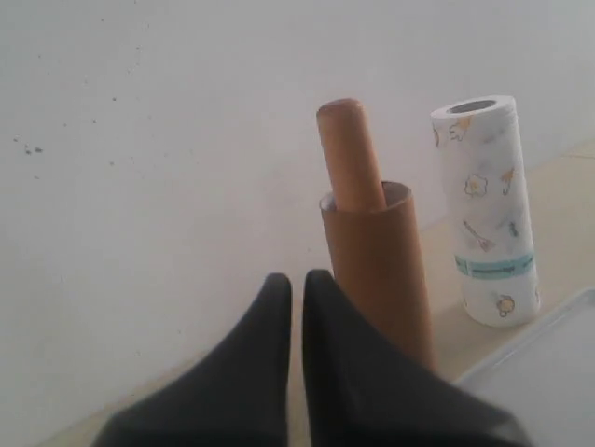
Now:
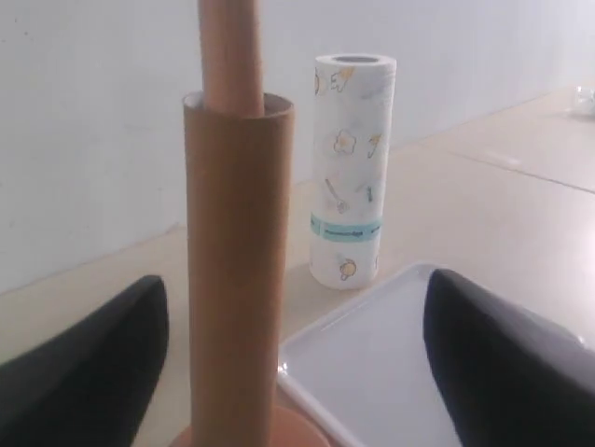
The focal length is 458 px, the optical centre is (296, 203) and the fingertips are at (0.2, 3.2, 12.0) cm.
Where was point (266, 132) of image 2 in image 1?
[390, 219]
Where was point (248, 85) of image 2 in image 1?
[369, 186]
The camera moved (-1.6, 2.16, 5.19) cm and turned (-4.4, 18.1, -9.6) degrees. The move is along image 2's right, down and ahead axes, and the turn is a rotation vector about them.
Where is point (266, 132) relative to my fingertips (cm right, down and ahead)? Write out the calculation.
Match in image 1: (390, 219)
Lens distortion: small
With the camera's turn undone = (390, 219) rotated by (4.4, -18.1, 9.6) degrees = (243, 187)
Shift in y = 187 - 132 = 55 px
Pixels from centre = 187 - 203 = -16 px
Depth = (focal length × move down - pixels from centre × move ahead) / shift = (458 × 2.16 - (-16) × 5.19) / 55 = (989.28 - (-83.04)) / 55 = 1072.32 / 55 = 19.5 cm
Right of the camera = (x - centre x) × depth / focal length = (266 - 296) × 19.5 / 458 = -1.3 cm
Down from the camera = (y - centre y) × depth / focal length = (132 - 203) × 19.5 / 458 = -3.0 cm
Offset = (right, down, depth) - fingertips = (-1.3, -3.0, 19.5) - (0.2, 3.2, 12.0) = (-1.5, -6.2, 7.5) cm
Would the fingertips close on that exact spot? no
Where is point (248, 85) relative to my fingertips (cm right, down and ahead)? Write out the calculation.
Match in image 1: (369, 186)
Lens distortion: small
With the camera's turn undone = (369, 186) rotated by (4.4, -18.1, 9.6) degrees = (229, 151)
Shift in y = 151 - 85 = 66 px
Pixels from centre = 151 - 203 = -52 px
Depth = (focal length × move down - pixels from centre × move ahead) / shift = (458 × 2.16 - (-52) × 5.19) / 66 = (989.28 - (-269.88)) / 66 = 1259.16 / 66 = 19.1 cm
Right of the camera = (x - centre x) × depth / focal length = (248 - 296) × 19.1 / 458 = -2.0 cm
Down from the camera = (y - centre y) × depth / focal length = (85 - 203) × 19.1 / 458 = -4.9 cm
Offset = (right, down, depth) - fingertips = (-2.0, -4.9, 19.1) - (0.2, 3.2, 12.0) = (-2.2, -8.1, 7.1) cm
Would the fingertips close on that exact spot? no
